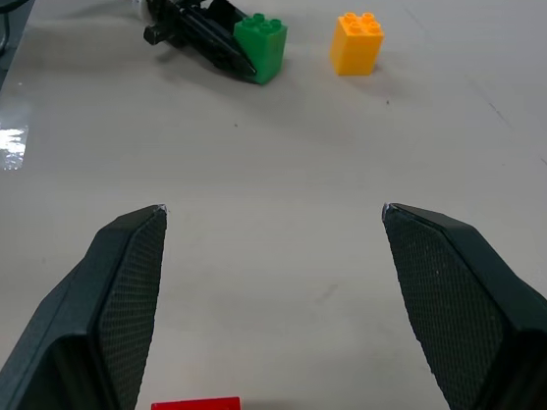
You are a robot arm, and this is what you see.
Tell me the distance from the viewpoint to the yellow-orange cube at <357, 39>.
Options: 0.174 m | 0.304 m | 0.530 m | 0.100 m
0.304 m
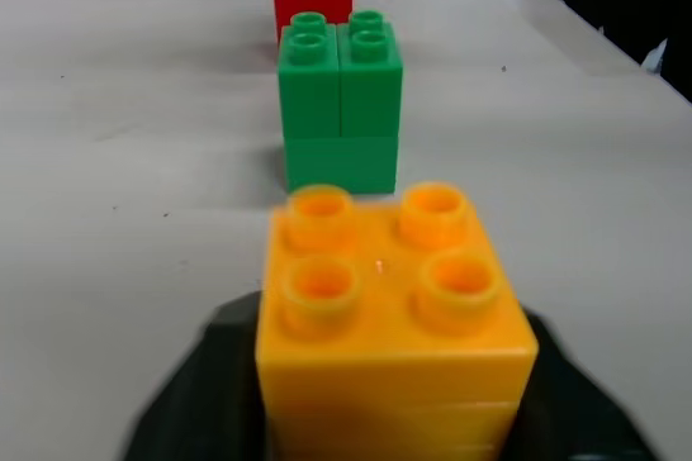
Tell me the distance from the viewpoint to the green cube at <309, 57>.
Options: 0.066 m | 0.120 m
0.120 m
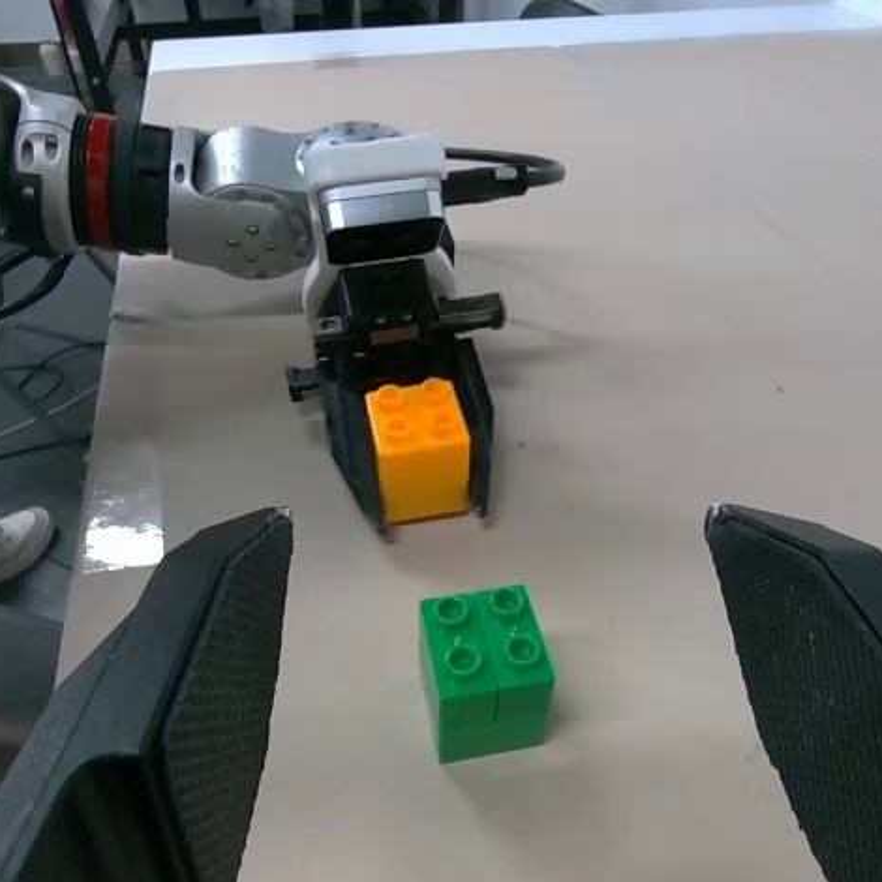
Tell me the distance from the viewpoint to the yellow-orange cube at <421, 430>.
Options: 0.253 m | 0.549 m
0.253 m
